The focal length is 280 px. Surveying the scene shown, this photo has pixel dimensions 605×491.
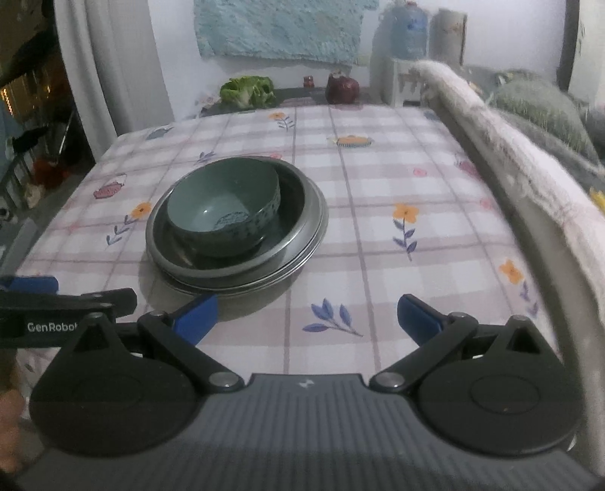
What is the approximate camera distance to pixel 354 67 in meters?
1.875

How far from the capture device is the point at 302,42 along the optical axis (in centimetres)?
175.4

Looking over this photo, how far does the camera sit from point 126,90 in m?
1.320

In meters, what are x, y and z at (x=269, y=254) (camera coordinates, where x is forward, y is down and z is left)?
(0.218, 0.019, 0.029)

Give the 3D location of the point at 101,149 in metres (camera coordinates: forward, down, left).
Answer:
(1.363, -0.497, 1.269)

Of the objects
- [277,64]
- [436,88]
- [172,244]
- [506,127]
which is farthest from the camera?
[277,64]

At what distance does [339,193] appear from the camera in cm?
36.1

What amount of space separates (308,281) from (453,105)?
0.522m

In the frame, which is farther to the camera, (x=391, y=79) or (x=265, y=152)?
(x=391, y=79)

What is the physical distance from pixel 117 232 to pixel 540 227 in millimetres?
571

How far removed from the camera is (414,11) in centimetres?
133.6

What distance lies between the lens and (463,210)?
0.324 meters

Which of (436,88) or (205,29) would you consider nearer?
(436,88)

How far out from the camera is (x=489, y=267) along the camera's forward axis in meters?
0.258

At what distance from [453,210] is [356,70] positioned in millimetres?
1981

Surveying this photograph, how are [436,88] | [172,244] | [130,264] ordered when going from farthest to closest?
[436,88] > [130,264] > [172,244]

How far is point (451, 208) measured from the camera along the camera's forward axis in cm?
32.7

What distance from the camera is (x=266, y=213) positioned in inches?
9.34

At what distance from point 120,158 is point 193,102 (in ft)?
5.368

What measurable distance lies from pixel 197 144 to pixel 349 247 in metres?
0.381

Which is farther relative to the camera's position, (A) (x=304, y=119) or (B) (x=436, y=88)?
(B) (x=436, y=88)

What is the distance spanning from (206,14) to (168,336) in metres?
2.354

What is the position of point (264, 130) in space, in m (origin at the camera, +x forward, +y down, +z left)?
(0.519, -0.192, 0.080)
